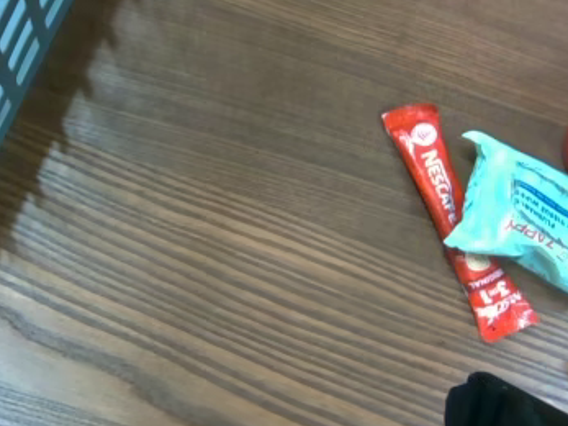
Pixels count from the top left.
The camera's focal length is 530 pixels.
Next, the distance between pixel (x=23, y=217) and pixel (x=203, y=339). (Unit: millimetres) 131mm
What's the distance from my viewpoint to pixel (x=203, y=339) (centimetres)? 31cm
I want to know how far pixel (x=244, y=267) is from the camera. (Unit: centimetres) 32cm
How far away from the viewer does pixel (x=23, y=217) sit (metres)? 0.30m
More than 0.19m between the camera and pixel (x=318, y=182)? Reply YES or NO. YES
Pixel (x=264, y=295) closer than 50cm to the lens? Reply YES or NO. YES
